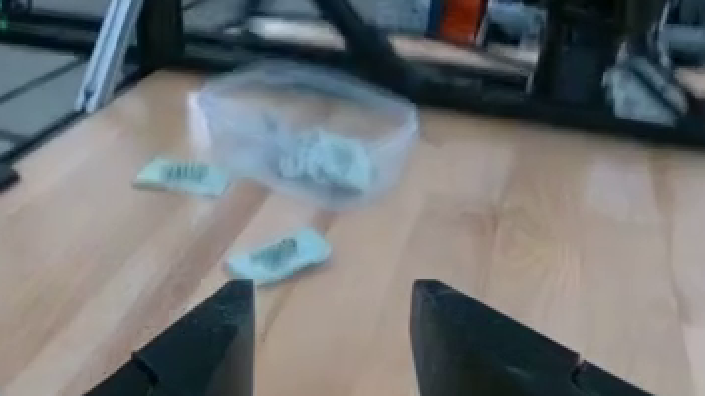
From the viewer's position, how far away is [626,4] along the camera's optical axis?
0.466m

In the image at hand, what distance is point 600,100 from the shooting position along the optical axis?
20.34 inches

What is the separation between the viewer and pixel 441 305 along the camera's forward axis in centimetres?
9.5

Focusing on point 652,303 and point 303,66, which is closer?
point 652,303

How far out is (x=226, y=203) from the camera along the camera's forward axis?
40.4 cm

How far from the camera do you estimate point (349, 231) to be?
0.388 m

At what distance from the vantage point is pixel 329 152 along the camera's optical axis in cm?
39.4

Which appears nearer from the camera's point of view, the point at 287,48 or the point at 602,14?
the point at 602,14

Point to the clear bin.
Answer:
[301,132]

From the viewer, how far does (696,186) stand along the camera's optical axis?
18.23 inches

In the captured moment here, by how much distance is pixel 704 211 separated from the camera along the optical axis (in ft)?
1.420

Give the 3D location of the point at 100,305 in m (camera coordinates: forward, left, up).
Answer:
(0.313, 0.128, -0.055)

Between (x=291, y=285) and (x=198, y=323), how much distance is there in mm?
257

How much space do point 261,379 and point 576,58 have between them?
1.165ft

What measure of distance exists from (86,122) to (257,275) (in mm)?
242

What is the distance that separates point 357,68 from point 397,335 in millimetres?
304

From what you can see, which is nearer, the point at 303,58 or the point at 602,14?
the point at 602,14

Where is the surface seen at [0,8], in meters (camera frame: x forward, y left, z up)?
(0.646, 0.377, 0.204)
